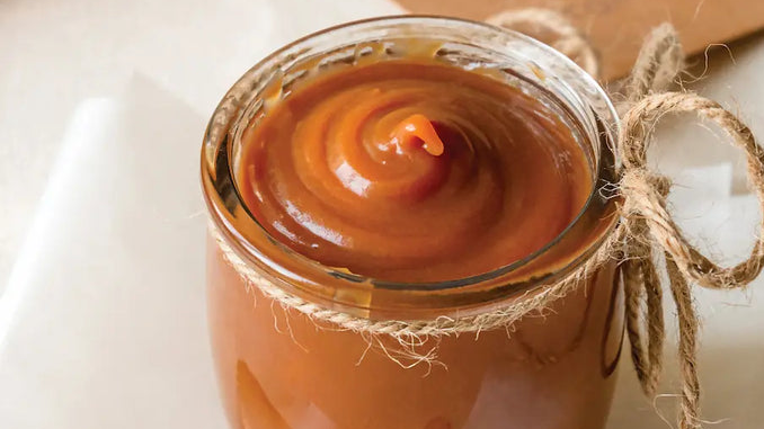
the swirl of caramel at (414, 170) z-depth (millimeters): 307
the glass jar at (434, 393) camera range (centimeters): 31
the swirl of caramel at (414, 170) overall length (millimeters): 55
